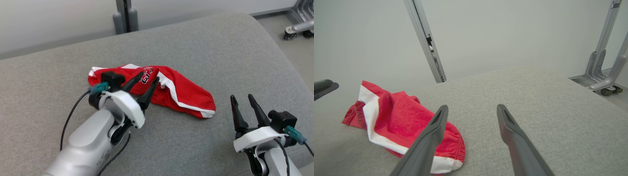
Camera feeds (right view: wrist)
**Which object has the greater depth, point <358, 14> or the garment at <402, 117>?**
point <358, 14>

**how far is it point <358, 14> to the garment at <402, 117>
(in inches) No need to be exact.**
24in

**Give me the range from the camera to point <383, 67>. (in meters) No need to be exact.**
0.63m

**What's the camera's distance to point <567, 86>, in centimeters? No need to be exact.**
29cm

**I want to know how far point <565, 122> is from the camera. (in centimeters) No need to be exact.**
20cm

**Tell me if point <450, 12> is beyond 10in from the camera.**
yes

